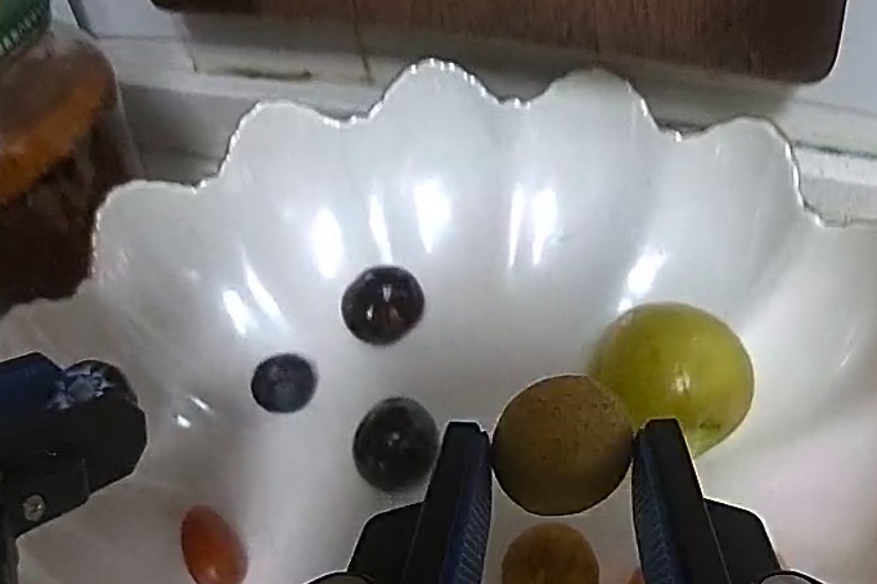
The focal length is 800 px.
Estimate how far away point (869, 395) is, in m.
0.209
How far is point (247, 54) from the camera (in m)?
0.345
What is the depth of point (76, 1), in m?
0.351
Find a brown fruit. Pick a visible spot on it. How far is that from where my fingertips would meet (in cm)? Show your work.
Where the fingertips would meet: at (566, 448), depth ≈ 12.9 cm
Brown fruit: at (562, 444), depth ≈ 11.4 cm
Forward = object depth - fingertip depth = 11.4 - 12.9 = -1.5 cm
Right of the fingertips ≈ -0.1 cm
Down from the fingertips ≈ -0.5 cm
Total distance = sqrt(forward^2 + right^2 + down^2) = sqrt((-1.5)^2 + (-0.1)^2 + (-0.5)^2) = 1.6 cm
